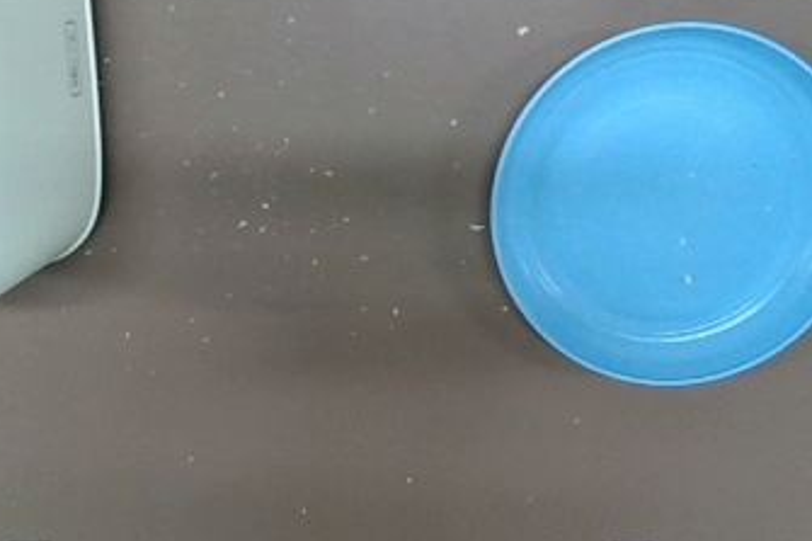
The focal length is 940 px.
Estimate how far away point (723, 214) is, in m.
0.52
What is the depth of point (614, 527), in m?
0.57
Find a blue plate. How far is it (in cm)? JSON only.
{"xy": [682, 197], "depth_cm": 51.5}
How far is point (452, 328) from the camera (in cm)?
54.4
